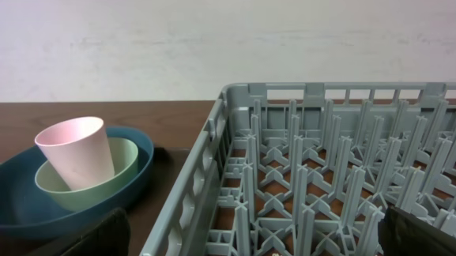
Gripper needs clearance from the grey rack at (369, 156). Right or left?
left
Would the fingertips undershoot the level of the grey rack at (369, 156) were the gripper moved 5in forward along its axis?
Yes.
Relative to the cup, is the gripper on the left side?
No.
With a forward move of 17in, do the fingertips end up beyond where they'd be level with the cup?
Yes.
